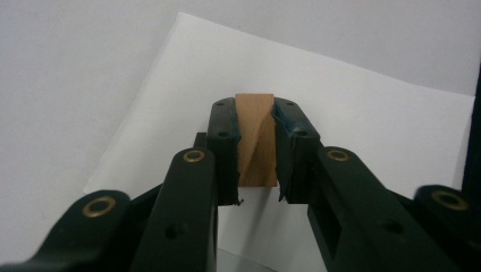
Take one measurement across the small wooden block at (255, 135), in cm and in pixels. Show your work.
Real size ≈ 3.8 cm
Endpoints: (254, 94), (257, 185)
Size in the image = √((257 − 254)² + (185 − 94)²) = 91 px
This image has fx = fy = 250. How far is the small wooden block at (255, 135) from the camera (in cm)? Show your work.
Depth = focal length × real size / size in the image = 250 × 3.8 / 91 = 10.4 cm
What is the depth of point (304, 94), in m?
0.118
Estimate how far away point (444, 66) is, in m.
0.119
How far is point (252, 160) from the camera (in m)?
0.100
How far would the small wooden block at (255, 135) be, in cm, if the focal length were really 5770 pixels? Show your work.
Depth = focal length × real size / size in the image = 5770 × 3.8 / 91 = 240.9 cm
